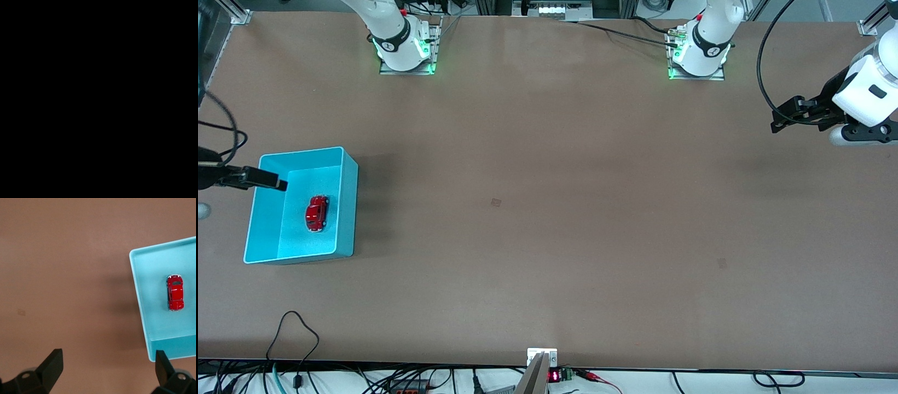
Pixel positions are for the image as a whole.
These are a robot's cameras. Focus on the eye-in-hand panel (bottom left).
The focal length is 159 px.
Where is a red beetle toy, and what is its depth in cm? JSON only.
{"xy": [175, 293], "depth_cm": 46.4}
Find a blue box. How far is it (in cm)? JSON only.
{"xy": [185, 322], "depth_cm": 52.0}
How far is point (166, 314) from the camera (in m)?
0.519
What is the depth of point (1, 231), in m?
0.503
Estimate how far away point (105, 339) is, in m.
0.559
